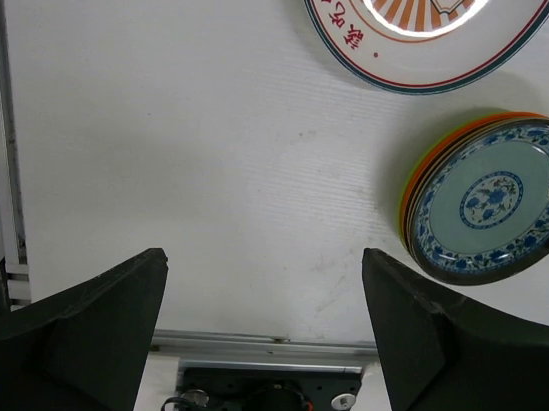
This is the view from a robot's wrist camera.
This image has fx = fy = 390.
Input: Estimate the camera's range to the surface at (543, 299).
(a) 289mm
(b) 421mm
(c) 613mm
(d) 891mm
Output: (b) 421mm
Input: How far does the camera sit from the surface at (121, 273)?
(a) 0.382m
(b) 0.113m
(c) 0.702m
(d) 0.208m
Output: (b) 0.113m
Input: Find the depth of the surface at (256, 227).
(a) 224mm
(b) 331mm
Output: (b) 331mm
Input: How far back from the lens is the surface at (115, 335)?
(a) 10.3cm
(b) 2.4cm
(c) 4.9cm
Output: (a) 10.3cm
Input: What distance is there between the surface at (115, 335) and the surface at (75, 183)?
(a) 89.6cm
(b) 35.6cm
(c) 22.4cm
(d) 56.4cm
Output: (c) 22.4cm
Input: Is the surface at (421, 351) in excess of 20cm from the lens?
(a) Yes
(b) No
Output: (b) No
